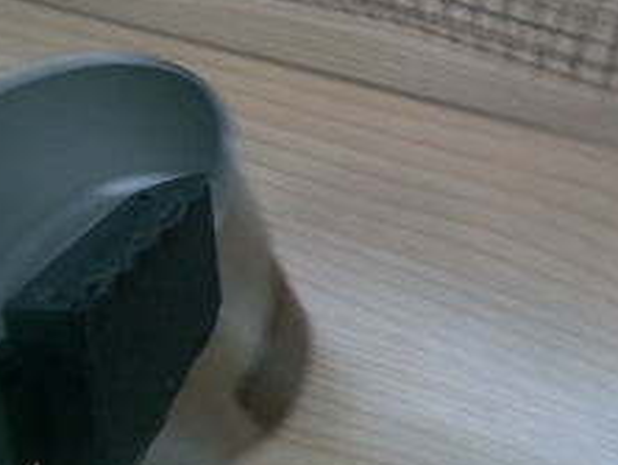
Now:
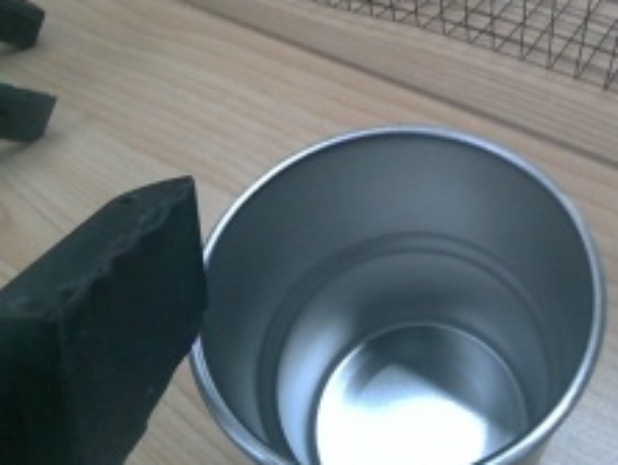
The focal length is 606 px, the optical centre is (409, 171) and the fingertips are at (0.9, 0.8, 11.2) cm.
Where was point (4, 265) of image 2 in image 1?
out of view
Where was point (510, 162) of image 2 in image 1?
[176, 76]
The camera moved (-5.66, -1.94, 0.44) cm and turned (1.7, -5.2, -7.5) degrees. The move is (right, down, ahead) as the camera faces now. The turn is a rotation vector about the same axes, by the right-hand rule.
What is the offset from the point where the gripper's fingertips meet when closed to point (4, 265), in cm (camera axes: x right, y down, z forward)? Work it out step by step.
In image 1: out of view, so can't triangulate
Estimated depth ≈ 22.8 cm
Right of the camera ≈ -15.4 cm
Down from the camera ≈ 3.6 cm
From the fingertips = (right, down, depth) - fingertips = (-15.4, 3.6, 22.8) - (0.9, 0.8, 11.2) = (-16.3, 2.8, 11.6) cm
If I closed now, would that point be between the fingertips? no
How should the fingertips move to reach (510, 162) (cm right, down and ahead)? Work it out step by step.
In image 1: (176, 76)
Lens distortion: small
With the camera's turn undone = (176, 76) rotated by (-1.7, 5.2, 7.5) degrees = (251, 72)
Shift in x = 251 - 510 = -259 px
Pixels from centre = 251 - 409 = -158 px
Depth = (focal length × move right - pixels from centre × move ahead) / shift = (606 × (-5.66) - (-158) × 0.44) / (-259) = (-3429.96 - (-69.52)) / (-259) = -3360.44 / (-259) = 13.0 cm
Right of the camera = (x - centre x) × depth / focal length = (510 - 409) × 13.0 / 606 = 2.2 cm
Down from the camera = (y - centre y) × depth / focal length = (162 - 171) × 13.0 / 606 = -0.2 cm
From the fingertips = (right, down, depth) - fingertips = (2.2, -0.2, 13.0) - (0.9, 0.8, 11.2) = (1.3, -1.0, 1.8) cm
If I closed now, would that point be between the fingertips? no
